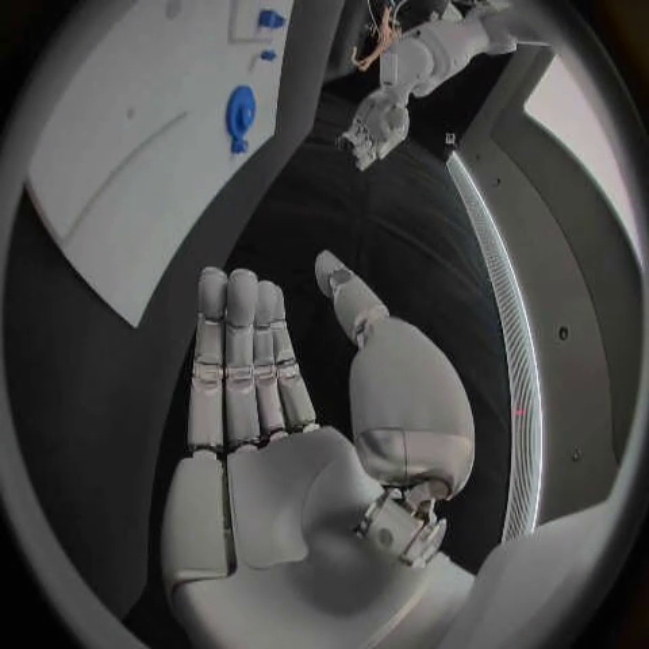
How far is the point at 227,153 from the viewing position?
0.639 ft

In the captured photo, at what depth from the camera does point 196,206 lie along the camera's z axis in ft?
0.59

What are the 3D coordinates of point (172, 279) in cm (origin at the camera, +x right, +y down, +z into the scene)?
(-18.7, -4.6, 18.3)

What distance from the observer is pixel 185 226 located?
0.575ft

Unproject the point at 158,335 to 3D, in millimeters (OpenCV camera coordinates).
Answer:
(-206, 12, 179)

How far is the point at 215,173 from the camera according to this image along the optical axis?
0.623 ft

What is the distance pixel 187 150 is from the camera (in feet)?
0.41

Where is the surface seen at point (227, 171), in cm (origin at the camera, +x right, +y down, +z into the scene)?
(-13.8, -18.4, 21.5)

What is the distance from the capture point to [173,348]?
0.22 m

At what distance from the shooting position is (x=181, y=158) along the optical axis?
0.401 ft

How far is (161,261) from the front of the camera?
0.15m

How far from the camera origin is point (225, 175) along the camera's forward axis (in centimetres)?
21.3
